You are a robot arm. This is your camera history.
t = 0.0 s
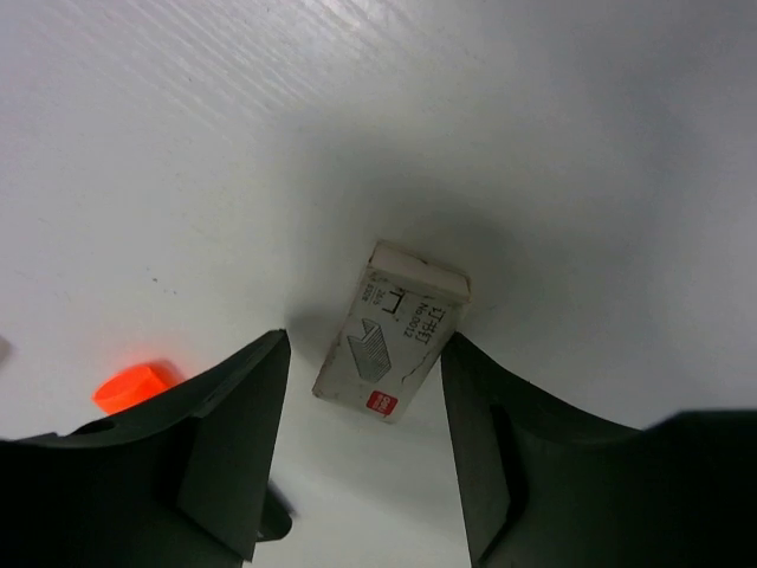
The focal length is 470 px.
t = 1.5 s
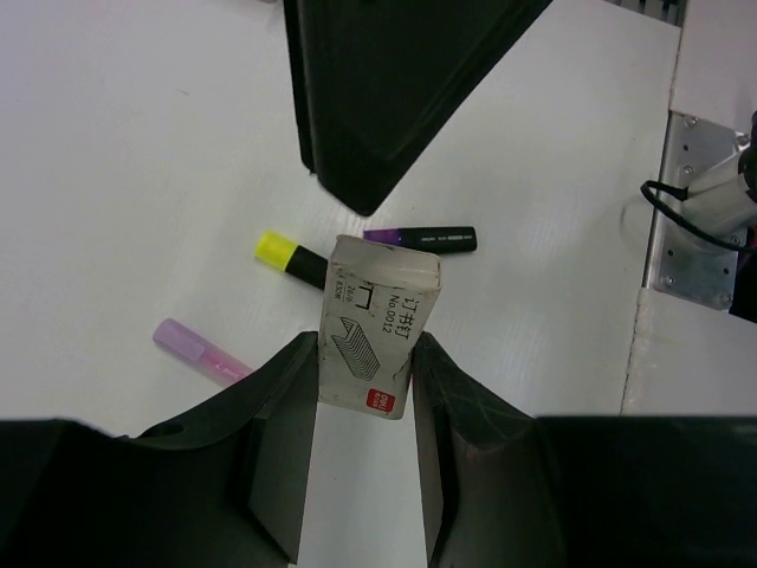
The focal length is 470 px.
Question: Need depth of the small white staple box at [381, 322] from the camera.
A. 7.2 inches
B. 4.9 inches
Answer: B. 4.9 inches

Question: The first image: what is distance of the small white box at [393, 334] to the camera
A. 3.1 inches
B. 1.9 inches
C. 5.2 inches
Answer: C. 5.2 inches

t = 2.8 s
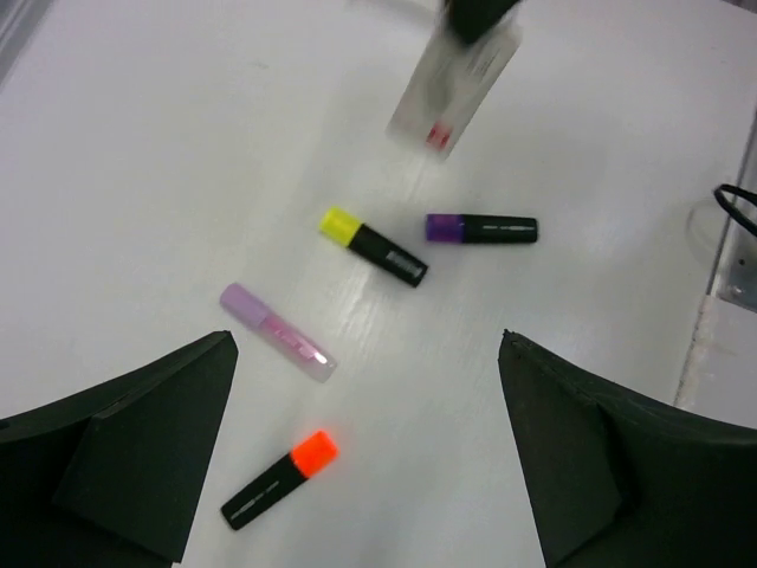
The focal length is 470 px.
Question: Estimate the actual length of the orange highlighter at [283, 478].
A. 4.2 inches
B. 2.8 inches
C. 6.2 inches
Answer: A. 4.2 inches

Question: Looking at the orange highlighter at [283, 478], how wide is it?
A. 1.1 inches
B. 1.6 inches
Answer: A. 1.1 inches

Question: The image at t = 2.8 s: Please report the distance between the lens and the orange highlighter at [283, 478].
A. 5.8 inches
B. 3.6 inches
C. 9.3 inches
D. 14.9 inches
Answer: D. 14.9 inches

